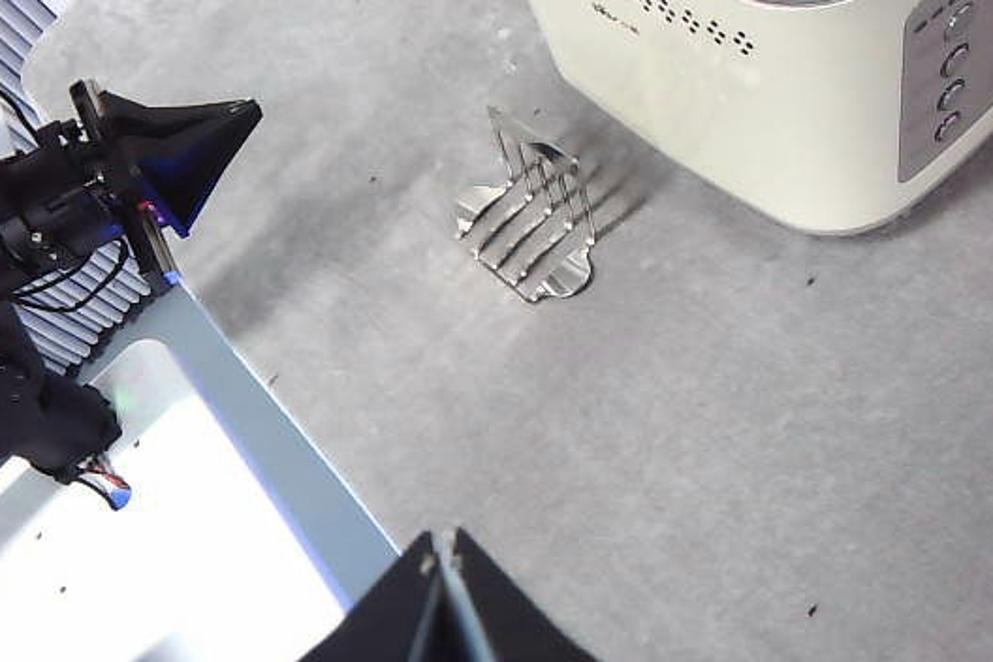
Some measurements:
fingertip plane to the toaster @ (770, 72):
25.1 cm
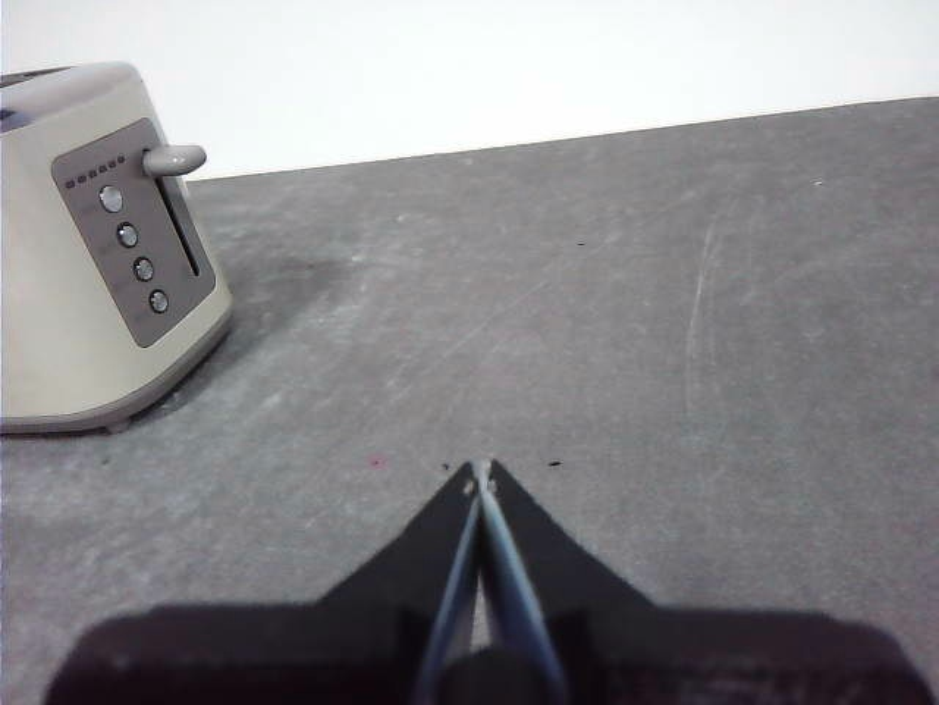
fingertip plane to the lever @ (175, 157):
27.6 cm
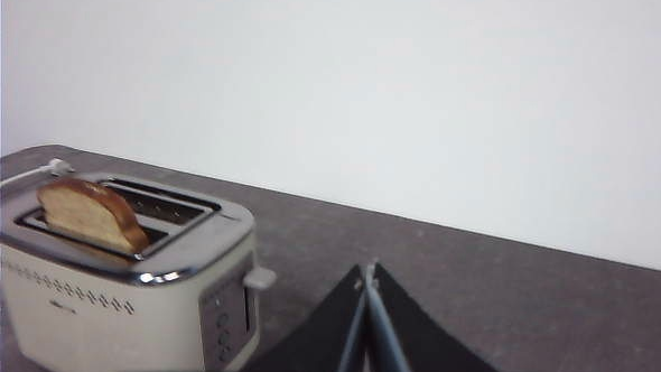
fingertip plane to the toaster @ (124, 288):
25.8 cm
